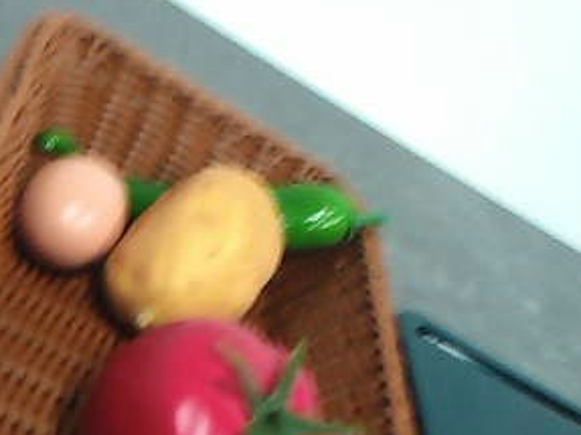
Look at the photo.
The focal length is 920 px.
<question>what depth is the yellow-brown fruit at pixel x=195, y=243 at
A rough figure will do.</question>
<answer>35 centimeters.</answer>
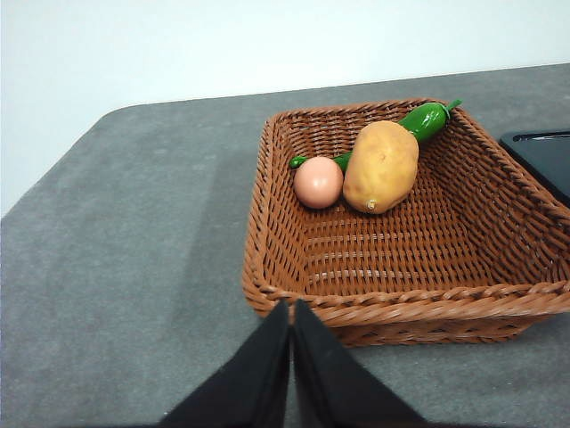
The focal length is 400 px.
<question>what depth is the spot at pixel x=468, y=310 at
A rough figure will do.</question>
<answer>19 centimeters.</answer>
